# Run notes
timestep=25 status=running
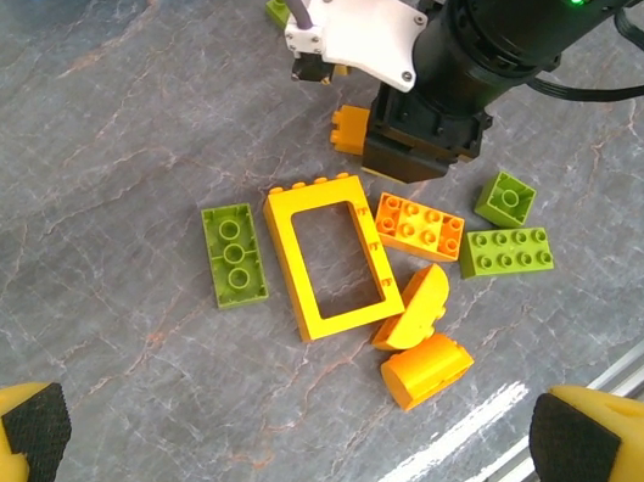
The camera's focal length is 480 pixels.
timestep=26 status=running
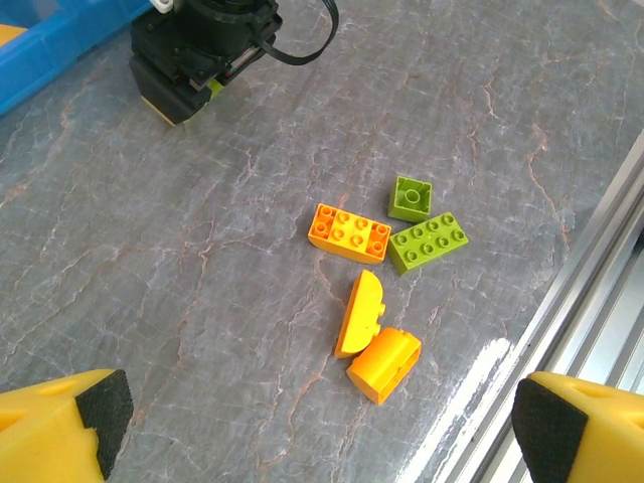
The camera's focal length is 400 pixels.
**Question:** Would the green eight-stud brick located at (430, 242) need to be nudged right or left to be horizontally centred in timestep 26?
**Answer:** left

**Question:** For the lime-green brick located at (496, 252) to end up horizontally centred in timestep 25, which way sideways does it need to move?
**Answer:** left

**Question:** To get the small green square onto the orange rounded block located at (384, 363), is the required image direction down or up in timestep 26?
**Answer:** down

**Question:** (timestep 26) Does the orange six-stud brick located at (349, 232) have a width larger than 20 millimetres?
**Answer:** yep

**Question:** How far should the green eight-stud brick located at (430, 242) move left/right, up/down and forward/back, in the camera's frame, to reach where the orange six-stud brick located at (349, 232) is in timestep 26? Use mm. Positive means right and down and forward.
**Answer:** -68, -9, -7

